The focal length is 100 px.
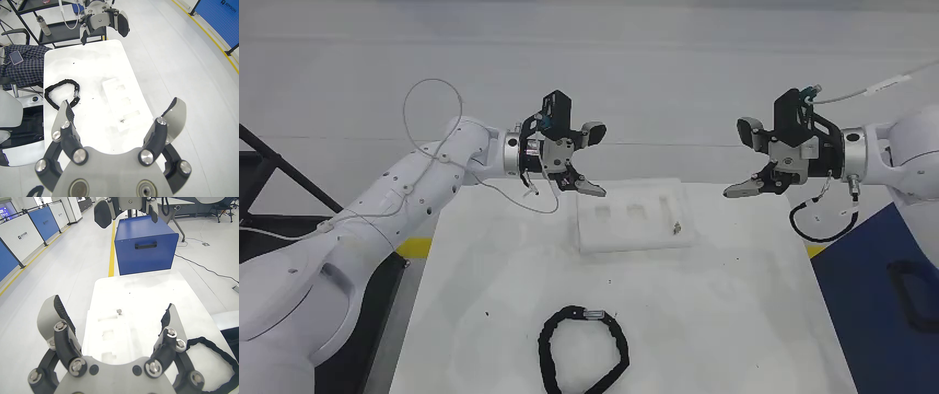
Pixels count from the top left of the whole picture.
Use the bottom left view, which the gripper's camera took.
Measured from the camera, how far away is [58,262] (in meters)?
2.44

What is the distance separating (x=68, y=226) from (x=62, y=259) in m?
3.77

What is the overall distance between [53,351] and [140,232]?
2.762 feet

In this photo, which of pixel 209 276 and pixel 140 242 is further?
pixel 209 276

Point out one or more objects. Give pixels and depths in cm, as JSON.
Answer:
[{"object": "desk", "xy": [155, 287], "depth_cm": 63.4}, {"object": "lock", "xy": [119, 311], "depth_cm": 50.1}, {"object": "white foam tray", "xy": [90, 337], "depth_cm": 42.9}]

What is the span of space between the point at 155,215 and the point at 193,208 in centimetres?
458.5

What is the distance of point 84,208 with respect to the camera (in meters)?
5.76

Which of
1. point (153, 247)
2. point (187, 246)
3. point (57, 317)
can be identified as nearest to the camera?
point (57, 317)

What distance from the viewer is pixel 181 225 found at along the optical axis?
2964mm

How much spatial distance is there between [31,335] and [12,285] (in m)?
1.79

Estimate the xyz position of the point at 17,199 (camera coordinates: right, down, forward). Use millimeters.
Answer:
(-3688, -3516, 3137)

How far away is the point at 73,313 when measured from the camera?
4.404 feet

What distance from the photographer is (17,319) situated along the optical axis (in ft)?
4.59

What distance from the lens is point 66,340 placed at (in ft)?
0.23

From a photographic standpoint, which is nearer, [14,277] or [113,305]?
[113,305]

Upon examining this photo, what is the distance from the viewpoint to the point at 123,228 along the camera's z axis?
86.7cm

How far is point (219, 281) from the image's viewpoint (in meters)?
1.38

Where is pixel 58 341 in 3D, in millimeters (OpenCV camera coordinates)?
(-42, 32, 67)
